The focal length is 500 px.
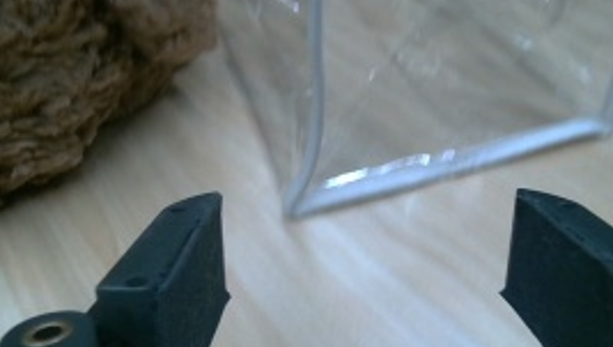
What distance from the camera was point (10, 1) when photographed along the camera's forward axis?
21.2 centimetres

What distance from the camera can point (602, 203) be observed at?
0.252 metres

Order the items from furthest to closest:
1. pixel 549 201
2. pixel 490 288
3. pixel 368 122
pixel 368 122, pixel 490 288, pixel 549 201

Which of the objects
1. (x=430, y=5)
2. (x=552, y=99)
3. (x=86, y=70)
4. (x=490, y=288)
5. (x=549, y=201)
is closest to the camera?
(x=549, y=201)

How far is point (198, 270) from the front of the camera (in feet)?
0.275

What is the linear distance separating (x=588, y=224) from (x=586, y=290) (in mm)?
13

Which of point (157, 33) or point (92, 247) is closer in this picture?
point (92, 247)

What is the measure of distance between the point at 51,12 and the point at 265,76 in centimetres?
12.4

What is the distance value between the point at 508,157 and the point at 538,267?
0.644ft

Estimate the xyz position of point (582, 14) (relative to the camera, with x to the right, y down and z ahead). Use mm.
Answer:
(219, -125, 389)

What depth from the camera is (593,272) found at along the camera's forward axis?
7.3 cm

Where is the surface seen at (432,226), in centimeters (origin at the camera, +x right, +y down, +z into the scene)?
(6.1, 2.6, 23.7)

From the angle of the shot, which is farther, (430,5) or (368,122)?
(430,5)

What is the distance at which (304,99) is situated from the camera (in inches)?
11.74

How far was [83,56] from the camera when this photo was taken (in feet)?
0.779

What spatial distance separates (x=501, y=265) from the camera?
224mm

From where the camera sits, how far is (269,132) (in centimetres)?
27.8

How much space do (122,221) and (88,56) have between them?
79 millimetres

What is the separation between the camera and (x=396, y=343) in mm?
196

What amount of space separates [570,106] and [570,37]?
0.290 ft

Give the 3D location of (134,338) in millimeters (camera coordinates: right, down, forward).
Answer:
(-24, 23, 69)

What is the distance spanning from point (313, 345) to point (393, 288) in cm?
4.4

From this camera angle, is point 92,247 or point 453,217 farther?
point 453,217
